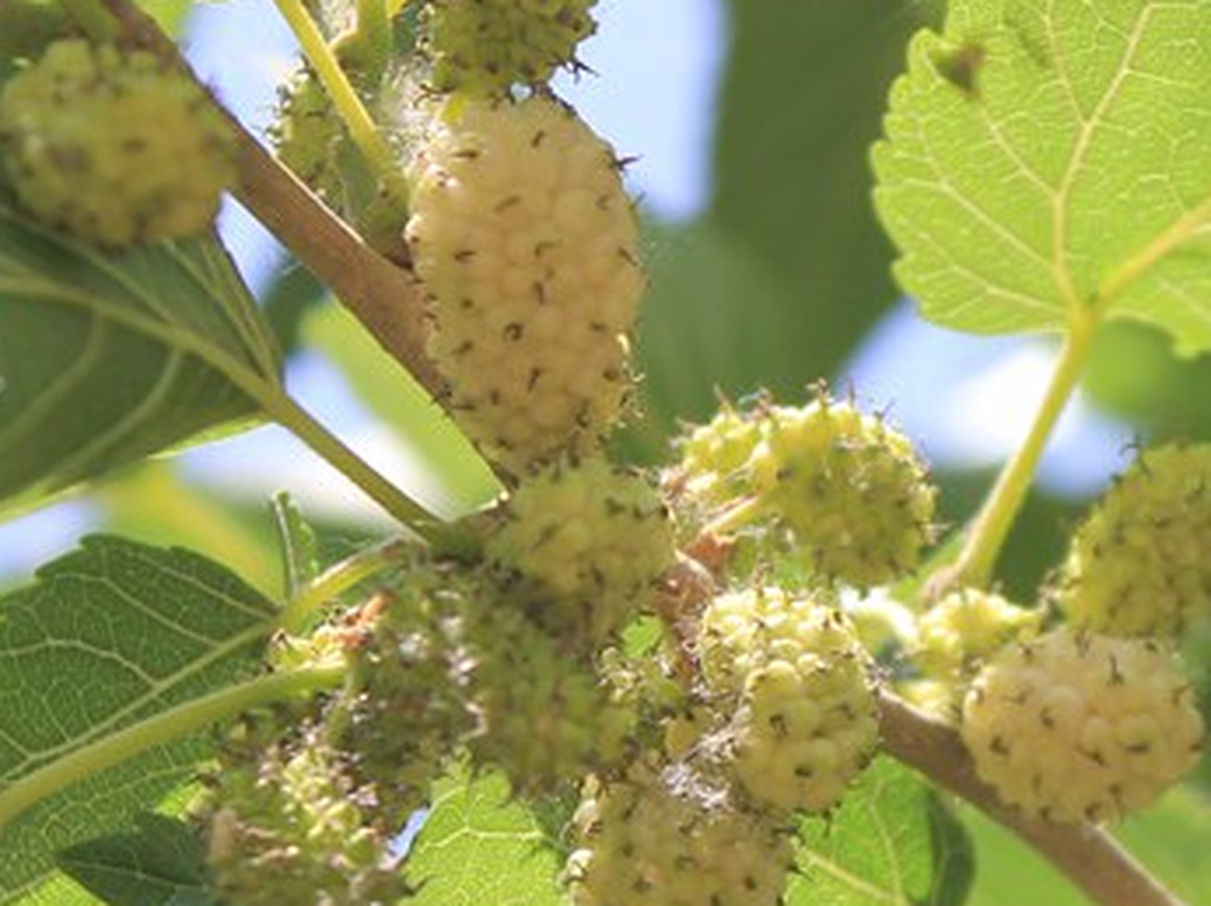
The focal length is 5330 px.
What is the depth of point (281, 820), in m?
0.289
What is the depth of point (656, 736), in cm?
29.4
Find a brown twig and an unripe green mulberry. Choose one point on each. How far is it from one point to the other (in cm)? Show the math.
Brown twig: pixel (253, 162), depth ≈ 29.0 cm
Unripe green mulberry: pixel (526, 278), depth ≈ 28.9 cm
Gap across the image ≈ 1.6 cm
Depth gap = 29.0 − 28.9 = 0.1 cm
Straight-line distance = √(gap across the image² + depth gap²) = √(1.6² + 0.1²) = 1.6 cm
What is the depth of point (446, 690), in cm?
28.7
